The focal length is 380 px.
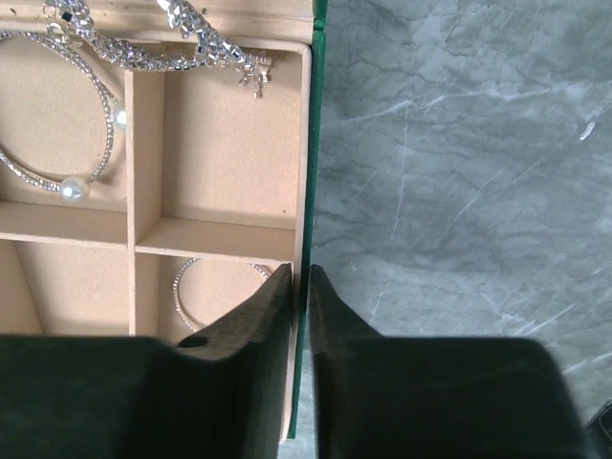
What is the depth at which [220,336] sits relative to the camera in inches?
3.09

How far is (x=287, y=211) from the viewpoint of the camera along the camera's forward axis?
0.592ft

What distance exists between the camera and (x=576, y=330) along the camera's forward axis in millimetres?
218

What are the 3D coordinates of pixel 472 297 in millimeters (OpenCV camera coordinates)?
(89, 39, 209)

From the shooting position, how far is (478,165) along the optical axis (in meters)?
0.177

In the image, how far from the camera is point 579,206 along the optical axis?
18.5 cm

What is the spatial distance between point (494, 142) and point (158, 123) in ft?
0.497

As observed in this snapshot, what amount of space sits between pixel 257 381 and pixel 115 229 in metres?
0.127

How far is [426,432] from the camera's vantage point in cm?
2.9

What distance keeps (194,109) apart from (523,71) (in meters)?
0.143

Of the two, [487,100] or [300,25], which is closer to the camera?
[300,25]

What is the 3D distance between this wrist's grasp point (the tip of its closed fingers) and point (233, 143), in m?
0.067

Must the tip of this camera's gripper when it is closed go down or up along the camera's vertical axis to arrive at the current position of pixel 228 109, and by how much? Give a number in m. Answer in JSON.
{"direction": "up", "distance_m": 0.070}

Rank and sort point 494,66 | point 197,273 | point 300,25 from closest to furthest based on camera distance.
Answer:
point 300,25, point 494,66, point 197,273

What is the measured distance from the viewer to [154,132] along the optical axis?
0.160 m

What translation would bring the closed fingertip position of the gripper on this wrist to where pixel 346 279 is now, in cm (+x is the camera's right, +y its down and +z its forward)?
(2.4, 1.0, 5.6)

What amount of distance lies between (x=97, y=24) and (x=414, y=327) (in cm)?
20.2

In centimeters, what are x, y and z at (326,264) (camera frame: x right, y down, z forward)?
(0.7, 2.0, 20.2)

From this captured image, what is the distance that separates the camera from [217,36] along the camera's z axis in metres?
0.089

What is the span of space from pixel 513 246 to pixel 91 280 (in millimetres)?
226

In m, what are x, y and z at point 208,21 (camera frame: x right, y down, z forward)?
(-0.028, -0.056, 0.101)

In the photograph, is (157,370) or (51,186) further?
(51,186)

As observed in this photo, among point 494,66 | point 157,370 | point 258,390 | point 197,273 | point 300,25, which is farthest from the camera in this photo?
point 197,273

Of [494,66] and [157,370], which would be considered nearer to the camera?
[157,370]

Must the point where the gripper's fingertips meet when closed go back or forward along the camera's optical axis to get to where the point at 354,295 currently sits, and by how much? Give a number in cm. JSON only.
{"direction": "forward", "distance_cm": 6.1}

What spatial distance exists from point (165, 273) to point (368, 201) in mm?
111

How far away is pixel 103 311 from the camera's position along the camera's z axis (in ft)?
0.690
